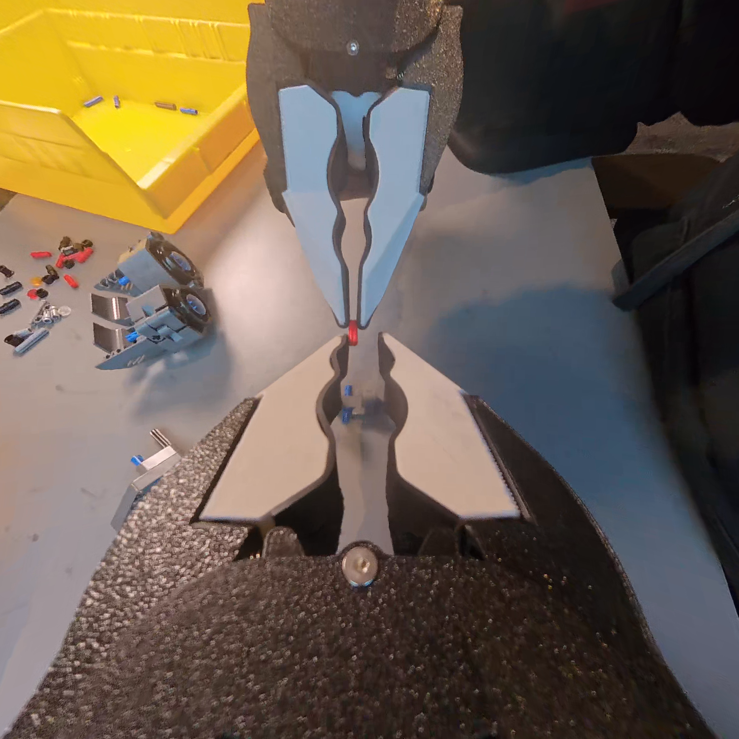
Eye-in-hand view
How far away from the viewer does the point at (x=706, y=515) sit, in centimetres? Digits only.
15.4
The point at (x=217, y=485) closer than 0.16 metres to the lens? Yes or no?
Yes
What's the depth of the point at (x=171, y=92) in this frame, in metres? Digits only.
0.367
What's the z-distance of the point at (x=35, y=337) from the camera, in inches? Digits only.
9.4
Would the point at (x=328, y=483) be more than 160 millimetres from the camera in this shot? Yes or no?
No
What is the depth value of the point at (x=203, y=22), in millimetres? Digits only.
297
